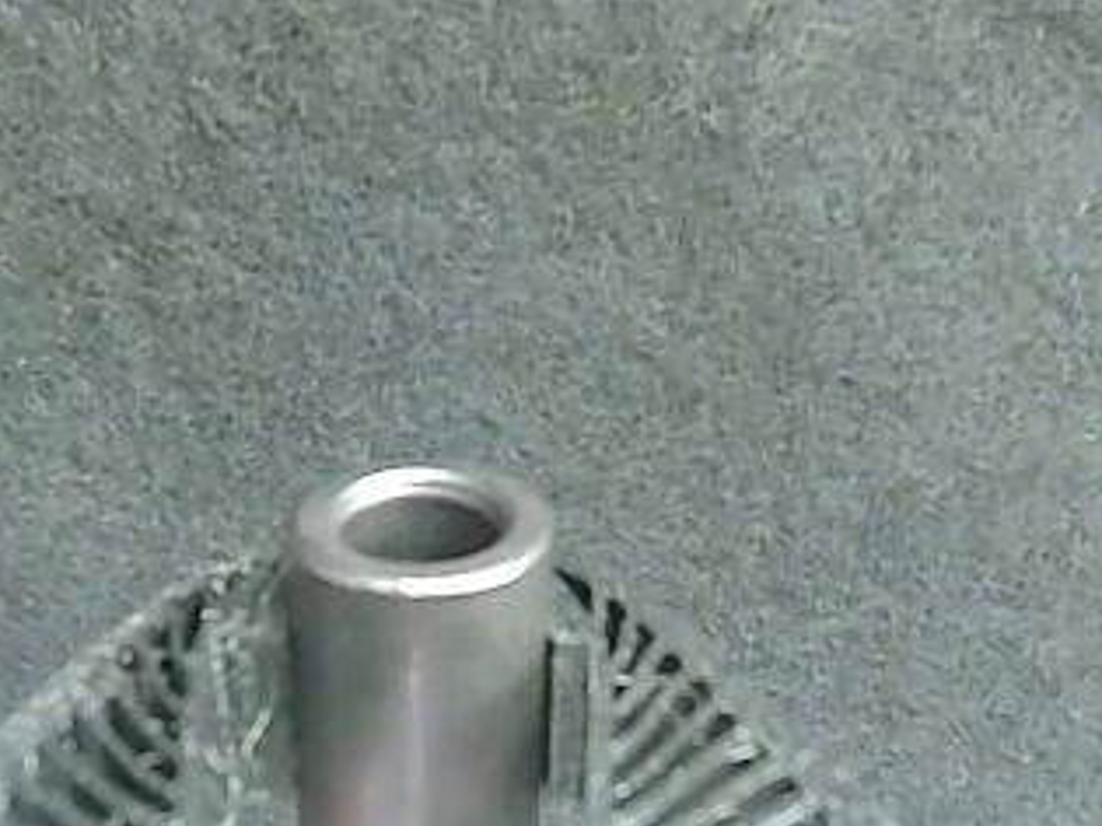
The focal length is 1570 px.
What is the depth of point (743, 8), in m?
0.176
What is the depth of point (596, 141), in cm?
17.3
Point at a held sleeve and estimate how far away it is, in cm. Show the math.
Position in the image: (421, 743)
Edges: (293, 734), (544, 725)
Apparent size = √((544 − 293)² + (734 − 725)²) = 251 px
Physical size ≈ 2.0 cm
Depth = focal length × physical size / apparent size = 1570 × 2.0 / 251 = 12.5 cm
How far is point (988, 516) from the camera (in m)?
0.182
